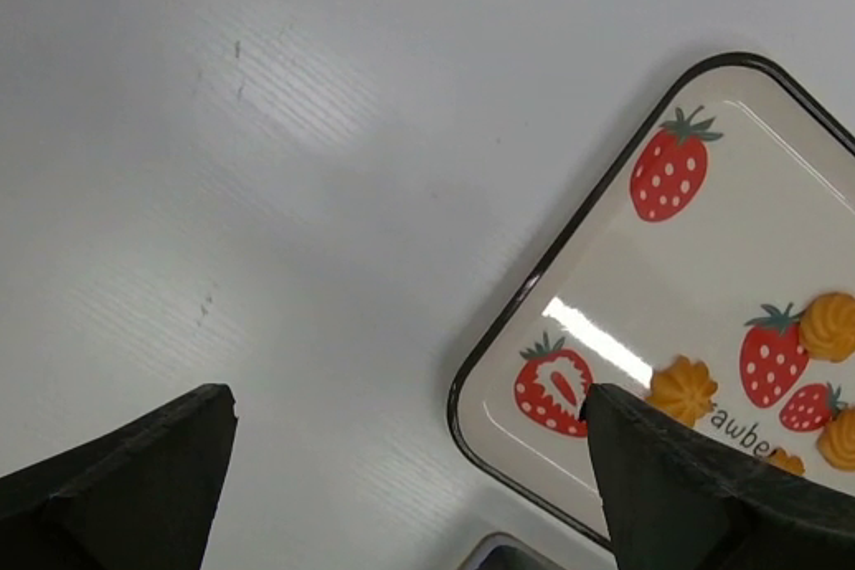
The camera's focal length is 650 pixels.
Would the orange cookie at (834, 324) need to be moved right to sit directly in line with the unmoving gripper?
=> no
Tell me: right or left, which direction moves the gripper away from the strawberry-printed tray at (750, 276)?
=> left
